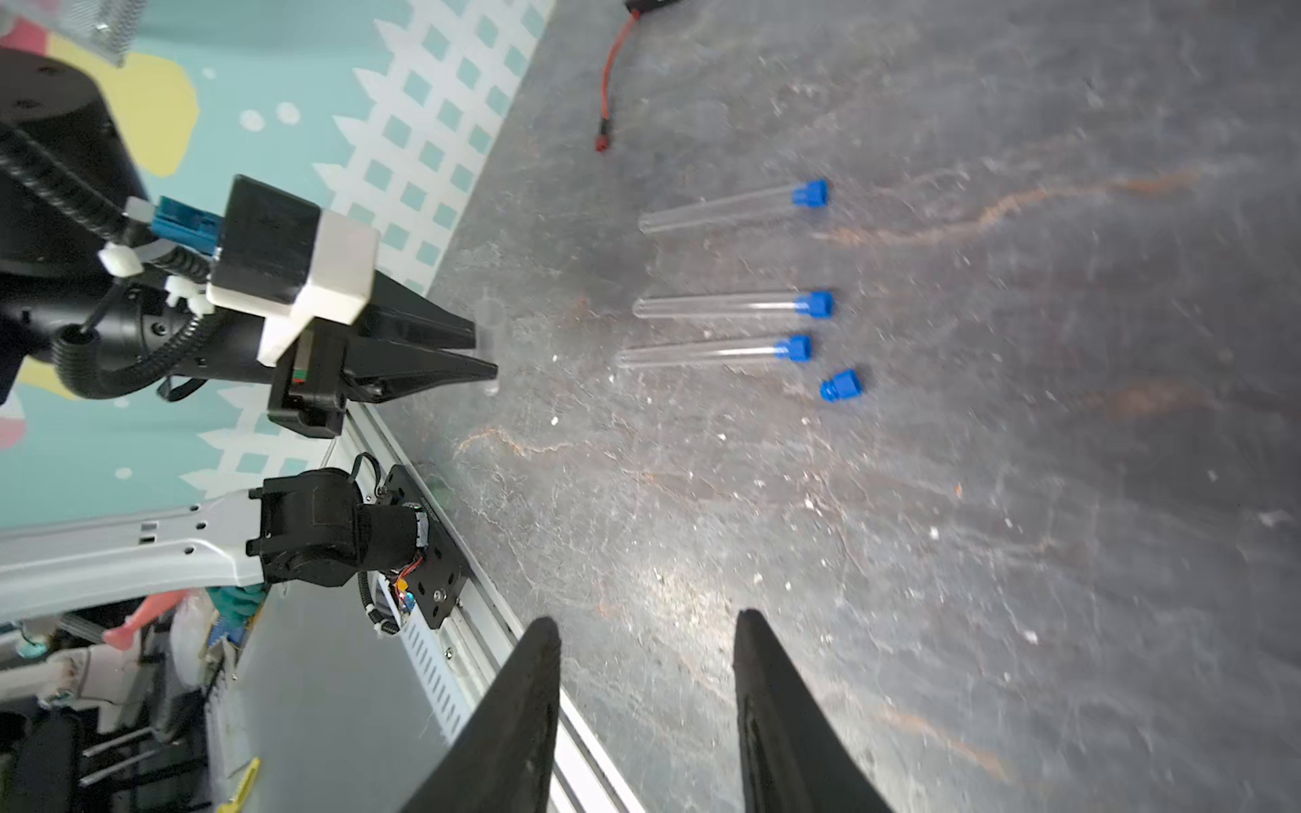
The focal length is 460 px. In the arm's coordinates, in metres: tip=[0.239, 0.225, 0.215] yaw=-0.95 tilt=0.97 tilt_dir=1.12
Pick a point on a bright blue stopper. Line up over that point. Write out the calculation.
Bright blue stopper: at (793, 348)
Going straight down, the gripper lands at: (852, 603)
Error right in the picture ≈ -0.013 m
Error up in the picture ≈ 0.142 m
Picture right, in the arm's axes = (cos(yaw), sin(yaw)) = (cos(-0.95), sin(-0.95)) = (0.582, -0.813)
Picture up, in the arm's axes = (-sin(yaw), cos(yaw)) = (0.813, 0.582)
Move = error right · picture right + error up · picture up = -0.013 · (0.582, -0.813) + 0.142 · (0.813, 0.582) = (0.108, 0.093) m
Target = tip + move = (0.239, 0.225) + (0.108, 0.093) = (0.347, 0.318) m
Distance to move = √(0.108² + 0.093²) = 0.143 m
Lined up before moving (within 0.02 m)? 0.143 ≥ 0.02, so no
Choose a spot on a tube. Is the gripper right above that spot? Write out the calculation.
Tube: at (801, 196)
Going straight down, the gripper lands at: (852, 603)
Error right in the picture ≈ 0.005 m, after correcting for the viewing angle (in raw pixels, the point is left of the landing spot)
Error up in the picture ≈ 0.246 m
Picture right, in the arm's axes = (cos(yaw), sin(yaw)) = (cos(-0.95), sin(-0.95)) = (0.582, -0.813)
Picture up, in the arm's axes = (-sin(yaw), cos(yaw)) = (0.813, 0.582)
Move = error right · picture right + error up · picture up = 0.005 · (0.582, -0.813) + 0.246 · (0.813, 0.582) = (0.203, 0.139) m
Target = tip + move = (0.239, 0.225) + (0.203, 0.139) = (0.442, 0.364) m
Distance to move = √(0.203² + 0.139²) = 0.246 m
Lined up (within 0.02 m)? 0.246 ≥ 0.02, so no
